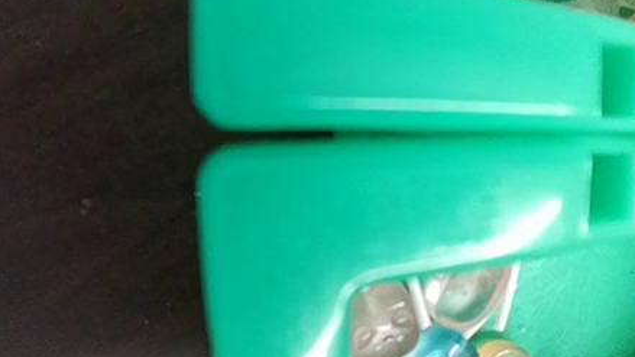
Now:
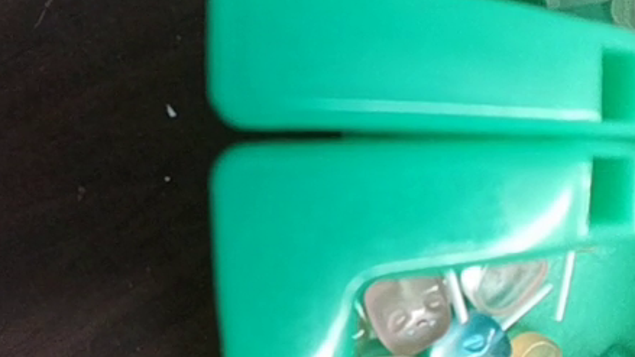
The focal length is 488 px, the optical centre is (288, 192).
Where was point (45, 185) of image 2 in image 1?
[41, 194]
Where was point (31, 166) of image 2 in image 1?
[23, 170]
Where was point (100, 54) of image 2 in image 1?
[114, 25]
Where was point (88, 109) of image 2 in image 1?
[97, 98]
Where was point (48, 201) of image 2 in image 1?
[44, 214]
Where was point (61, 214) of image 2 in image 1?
[60, 232]
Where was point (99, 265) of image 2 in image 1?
[107, 296]
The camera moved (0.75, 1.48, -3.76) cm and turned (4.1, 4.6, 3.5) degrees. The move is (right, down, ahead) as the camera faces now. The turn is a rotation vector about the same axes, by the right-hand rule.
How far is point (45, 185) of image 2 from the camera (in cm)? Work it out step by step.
Same point in image 1: (41, 194)
Lens distortion: too large to triangulate
Depth by eye: about 14.4 cm
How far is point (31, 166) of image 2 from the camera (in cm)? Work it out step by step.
Same point in image 1: (23, 170)
Lens distortion: too large to triangulate
Depth by eye: about 14.3 cm
